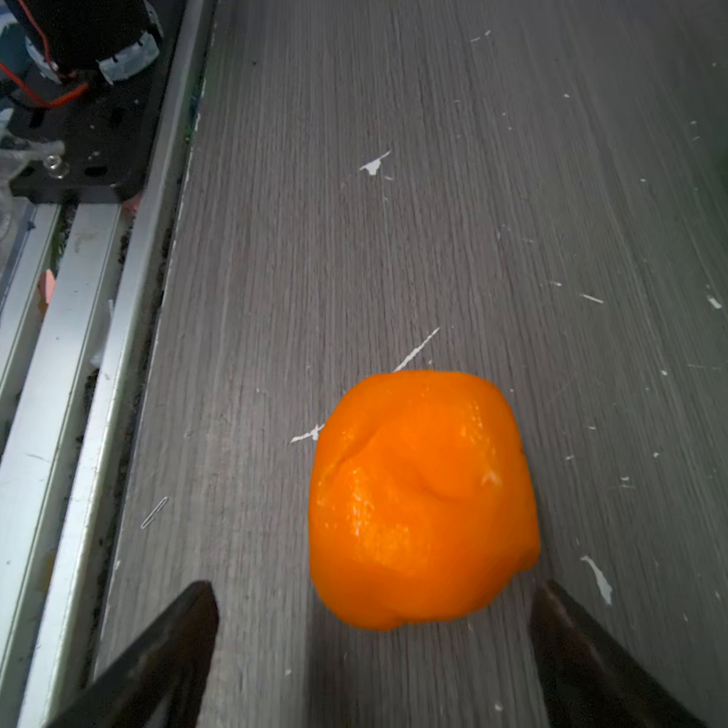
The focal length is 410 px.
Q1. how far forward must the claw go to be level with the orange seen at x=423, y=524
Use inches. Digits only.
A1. 0.3

